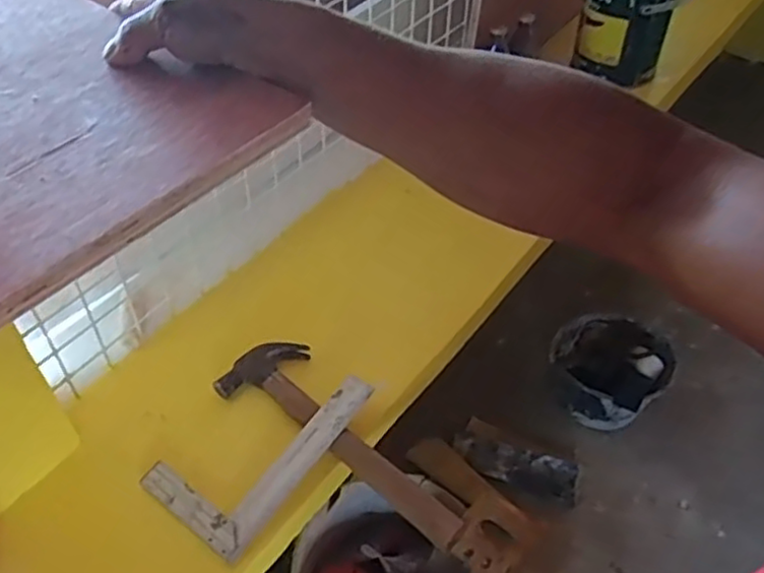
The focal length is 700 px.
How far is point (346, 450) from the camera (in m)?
0.82
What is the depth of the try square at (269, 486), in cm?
83.2
